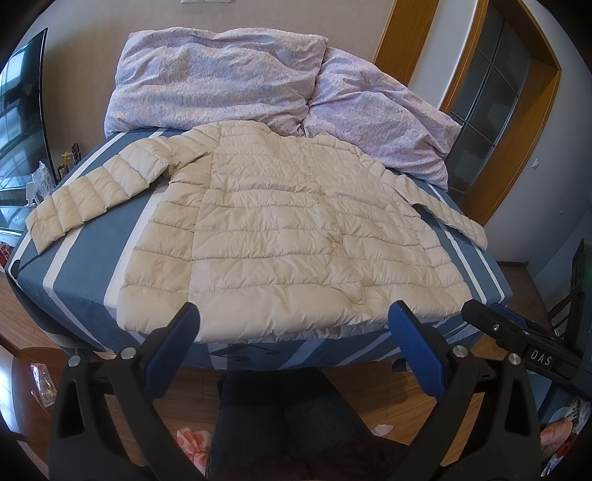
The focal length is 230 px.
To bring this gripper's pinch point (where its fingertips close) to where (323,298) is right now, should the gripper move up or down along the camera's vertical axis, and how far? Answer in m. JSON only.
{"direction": "down", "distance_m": 0.026}

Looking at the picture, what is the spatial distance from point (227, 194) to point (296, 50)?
0.502 metres

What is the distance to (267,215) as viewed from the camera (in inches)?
12.69

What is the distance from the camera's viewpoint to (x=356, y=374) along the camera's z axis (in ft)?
3.031

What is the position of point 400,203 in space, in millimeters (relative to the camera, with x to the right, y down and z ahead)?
(238, -86, 469)

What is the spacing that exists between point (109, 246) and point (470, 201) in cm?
206.0

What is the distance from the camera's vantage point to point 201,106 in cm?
51.4

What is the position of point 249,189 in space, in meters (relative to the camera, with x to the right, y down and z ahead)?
(-0.074, -0.085, 0.361)

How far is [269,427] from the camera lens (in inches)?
12.63

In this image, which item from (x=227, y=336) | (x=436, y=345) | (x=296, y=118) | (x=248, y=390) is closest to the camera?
(x=436, y=345)

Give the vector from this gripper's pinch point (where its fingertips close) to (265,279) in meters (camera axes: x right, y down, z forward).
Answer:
(-0.032, 0.006, 0.113)

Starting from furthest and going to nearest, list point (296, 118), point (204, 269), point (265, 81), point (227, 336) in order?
point (296, 118), point (265, 81), point (204, 269), point (227, 336)

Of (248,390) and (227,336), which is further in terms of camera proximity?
(248,390)

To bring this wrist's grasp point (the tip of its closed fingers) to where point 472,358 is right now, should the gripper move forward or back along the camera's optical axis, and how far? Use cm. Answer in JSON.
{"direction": "back", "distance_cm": 7.5}

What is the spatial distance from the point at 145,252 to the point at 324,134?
1.841 feet

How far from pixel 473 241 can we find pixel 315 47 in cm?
73.7

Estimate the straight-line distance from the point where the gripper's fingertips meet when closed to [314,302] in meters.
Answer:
0.105

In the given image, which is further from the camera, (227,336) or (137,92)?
(137,92)

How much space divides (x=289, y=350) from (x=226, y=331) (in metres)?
0.153

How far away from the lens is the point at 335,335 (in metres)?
0.240

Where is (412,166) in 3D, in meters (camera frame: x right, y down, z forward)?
(0.399, -0.253, 0.665)

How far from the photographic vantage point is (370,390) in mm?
872

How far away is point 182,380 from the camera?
737mm

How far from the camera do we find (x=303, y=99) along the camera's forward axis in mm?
591

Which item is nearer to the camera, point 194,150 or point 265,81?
point 194,150

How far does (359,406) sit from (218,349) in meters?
0.892

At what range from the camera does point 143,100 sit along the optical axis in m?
0.441
